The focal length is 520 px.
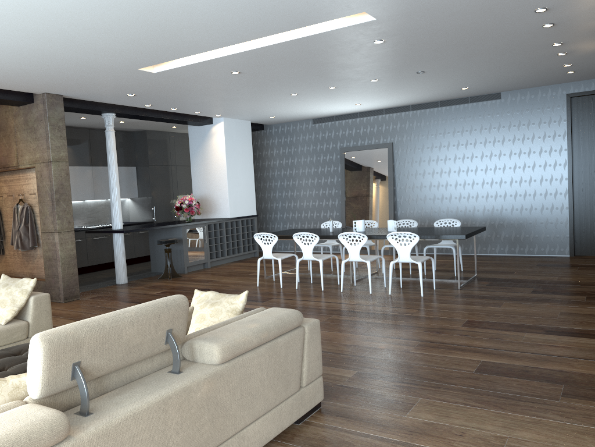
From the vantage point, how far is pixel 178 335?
254 centimetres

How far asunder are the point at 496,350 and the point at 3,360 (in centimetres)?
379

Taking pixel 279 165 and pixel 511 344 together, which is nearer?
pixel 511 344

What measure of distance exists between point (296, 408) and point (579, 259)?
7.28 metres

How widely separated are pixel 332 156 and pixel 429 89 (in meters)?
3.06

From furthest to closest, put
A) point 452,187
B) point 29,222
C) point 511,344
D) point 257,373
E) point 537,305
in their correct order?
point 452,187 > point 29,222 > point 537,305 > point 511,344 > point 257,373

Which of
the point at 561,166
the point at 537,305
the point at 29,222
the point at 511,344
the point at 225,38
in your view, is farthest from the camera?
the point at 561,166

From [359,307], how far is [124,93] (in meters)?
4.64

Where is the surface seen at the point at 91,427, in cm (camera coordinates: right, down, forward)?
(-77, 76, 193)

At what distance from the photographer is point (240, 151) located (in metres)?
11.0

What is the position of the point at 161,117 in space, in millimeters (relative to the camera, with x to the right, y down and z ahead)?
(-2506, -1939, 9476)

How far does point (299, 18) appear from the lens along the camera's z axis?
15.5 feet

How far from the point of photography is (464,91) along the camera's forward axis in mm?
9075

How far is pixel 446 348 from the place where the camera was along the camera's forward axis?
4437 mm

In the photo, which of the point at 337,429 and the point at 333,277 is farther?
the point at 333,277

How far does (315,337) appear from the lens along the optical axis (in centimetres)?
329

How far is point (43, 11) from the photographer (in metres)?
4.20

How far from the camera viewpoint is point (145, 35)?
16.3 ft

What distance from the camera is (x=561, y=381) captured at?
3.58 meters

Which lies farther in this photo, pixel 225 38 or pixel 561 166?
pixel 561 166

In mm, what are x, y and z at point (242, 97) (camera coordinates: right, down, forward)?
(-912, -2068, 8470)

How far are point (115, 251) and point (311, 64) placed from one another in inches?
186

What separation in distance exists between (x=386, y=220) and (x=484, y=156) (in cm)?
227
